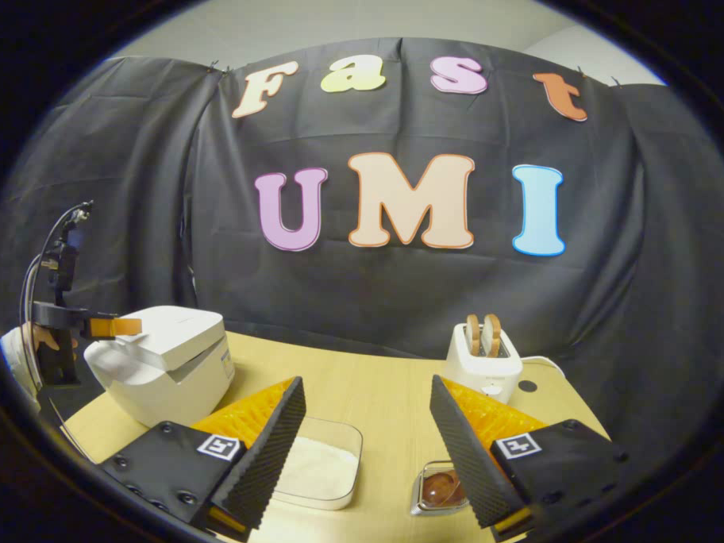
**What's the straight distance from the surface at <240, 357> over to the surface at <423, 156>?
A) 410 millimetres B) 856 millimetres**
B

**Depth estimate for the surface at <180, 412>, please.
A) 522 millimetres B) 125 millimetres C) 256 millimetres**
C

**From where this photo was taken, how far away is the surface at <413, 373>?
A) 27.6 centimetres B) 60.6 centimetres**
B

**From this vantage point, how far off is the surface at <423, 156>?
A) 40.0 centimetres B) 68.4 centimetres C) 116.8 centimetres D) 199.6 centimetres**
B

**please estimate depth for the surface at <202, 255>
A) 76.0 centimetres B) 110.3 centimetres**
A

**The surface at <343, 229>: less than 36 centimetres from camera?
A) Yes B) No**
B

